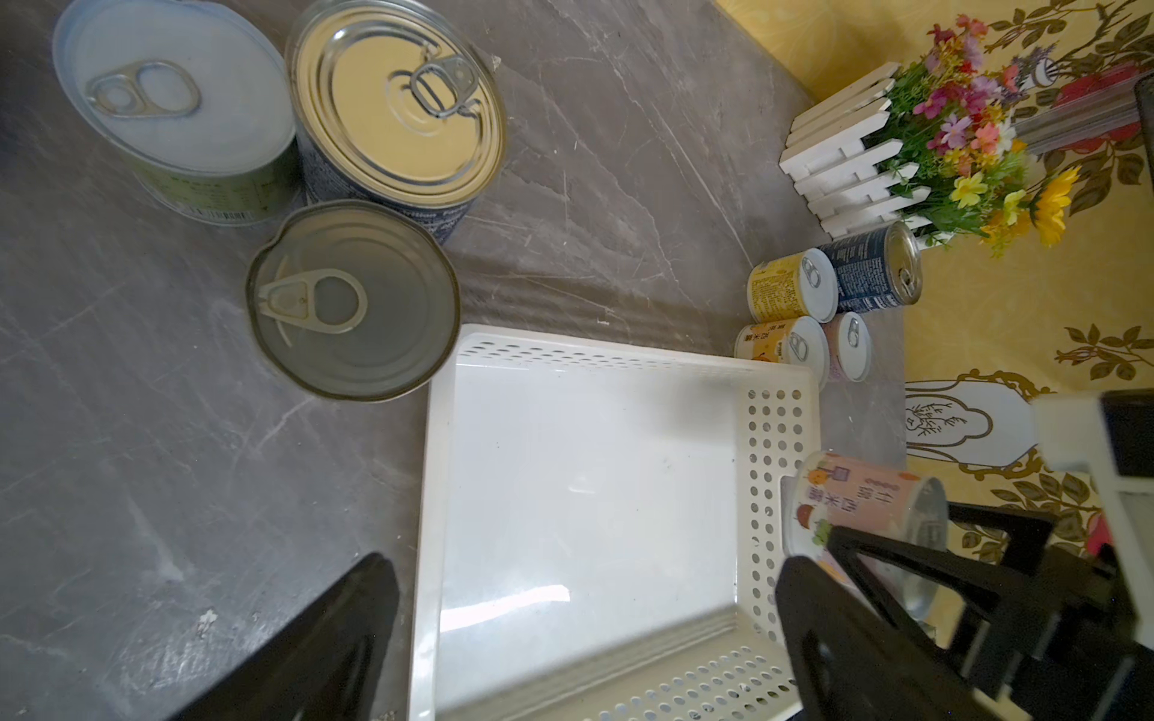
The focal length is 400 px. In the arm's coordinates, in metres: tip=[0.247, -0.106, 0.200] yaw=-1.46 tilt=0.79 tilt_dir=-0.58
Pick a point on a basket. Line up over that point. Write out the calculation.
Basket: pixel (610, 459)
Spot straight below the gripper: (449, 488)
Gap right in the picture ≈ 0.155 m
Gap up in the picture ≈ -0.008 m, after correcting for the viewing angle (in raw pixels, the point is above the landing spot)
Picture right, in the arm's axes = (cos(yaw), sin(yaw)) = (cos(-1.46), sin(-1.46)) = (0.111, -0.994)
Picture up, in the arm's axes = (-sin(yaw), cos(yaw)) = (0.994, 0.111)
Move = gap right × picture right + gap up × picture up = 0.155 × (0.111, -0.994) + (-0.008) × (0.994, 0.111) = (0.009, -0.155) m
Target = tip + move = (0.247, -0.106) + (0.009, -0.155) = (0.256, -0.261) m
Distance to move = √(0.009² + (-0.155)²) = 0.155 m
Lined up already (within 0.02 m)? 0.155 ≥ 0.02, so no
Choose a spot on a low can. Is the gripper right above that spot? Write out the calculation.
Low can: pixel (398, 106)
Spot straight below the gripper: (449, 488)
Gap right in the picture ≈ -0.032 m
Gap up in the picture ≈ 0.154 m
Picture right, in the arm's axes = (cos(yaw), sin(yaw)) = (cos(-1.46), sin(-1.46)) = (0.111, -0.994)
Picture up, in the arm's axes = (-sin(yaw), cos(yaw)) = (0.994, 0.111)
Move = gap right × picture right + gap up × picture up = -0.032 × (0.111, -0.994) + 0.154 × (0.994, 0.111) = (0.150, 0.049) m
Target = tip + move = (0.247, -0.106) + (0.150, 0.049) = (0.397, -0.057) m
Distance to move = √(0.150² + 0.049²) = 0.158 m
Lined up (within 0.02 m)? 0.158 ≥ 0.02, so no
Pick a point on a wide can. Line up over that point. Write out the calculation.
Wide can: pixel (170, 73)
Spot straight below the gripper: (449, 488)
Gap right in the picture ≈ -0.113 m
Gap up in the picture ≈ 0.166 m
Picture right, in the arm's axes = (cos(yaw), sin(yaw)) = (cos(-1.46), sin(-1.46)) = (0.111, -0.994)
Picture up, in the arm's axes = (-sin(yaw), cos(yaw)) = (0.994, 0.111)
Move = gap right × picture right + gap up × picture up = -0.113 × (0.111, -0.994) + 0.166 × (0.994, 0.111) = (0.152, 0.131) m
Target = tip + move = (0.247, -0.106) + (0.152, 0.131) = (0.399, 0.025) m
Distance to move = √(0.152² + 0.131²) = 0.201 m
Lined up already (within 0.02 m)? 0.201 ≥ 0.02, so no
